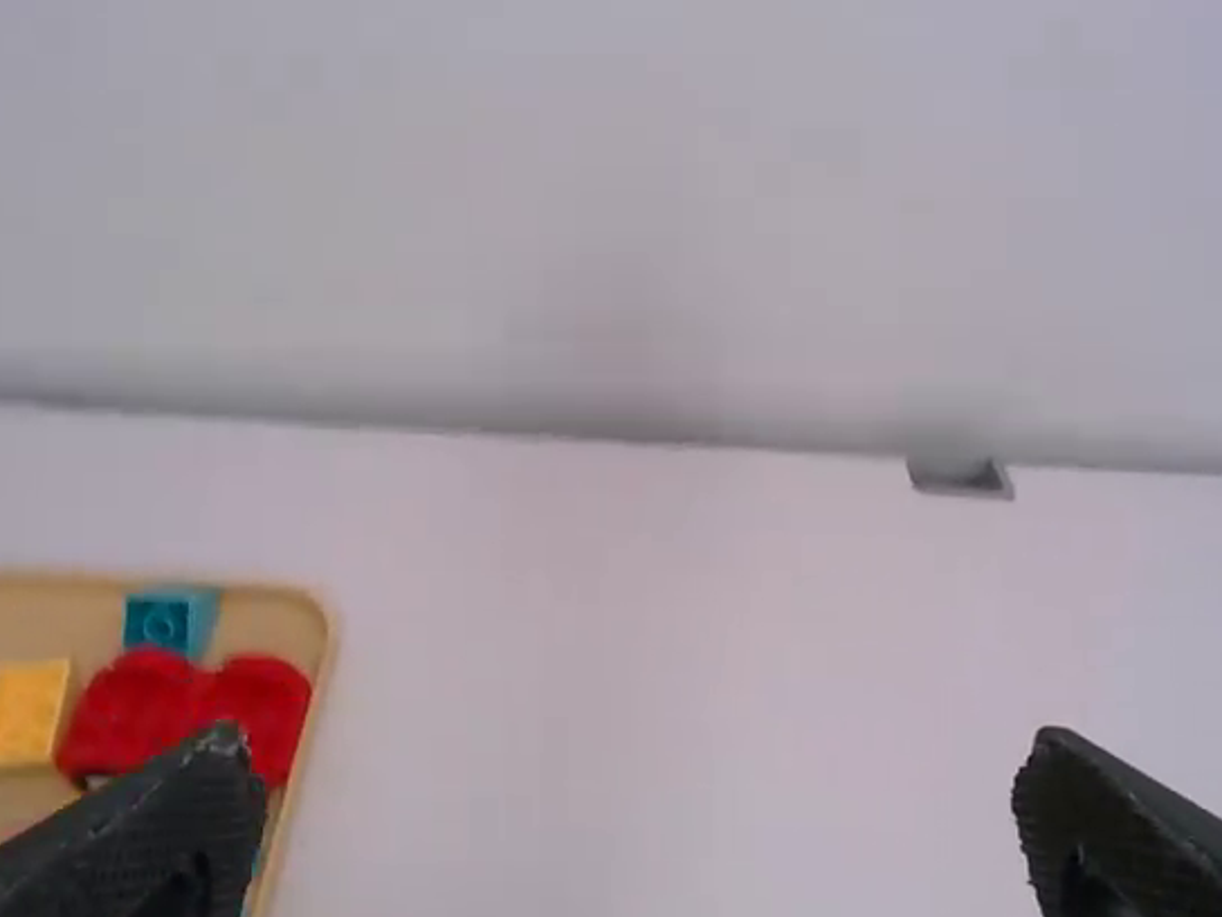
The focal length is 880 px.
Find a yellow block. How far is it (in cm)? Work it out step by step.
Location: (19, 715)
Endpoints: (6, 772), (29, 662)
Apparent size = √((29 − 6)² + (772 − 662)²) = 112 px
Actual size ≈ 4.9 cm
Distance = focal length × actual size ÷ apparent size = 880 × 4.9 ÷ 112 = 38.5 cm
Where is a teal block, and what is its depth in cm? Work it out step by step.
Location: (167, 621)
Endpoints: (170, 589), (170, 650)
Apparent size = 650 − 589 = 61 px
Actual size ≈ 2.8 cm
Distance = focal length × actual size ÷ apparent size = 880 × 2.8 ÷ 61 = 40.4 cm
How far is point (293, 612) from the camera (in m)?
0.445
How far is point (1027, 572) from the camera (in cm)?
50.6
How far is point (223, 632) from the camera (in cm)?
43.5
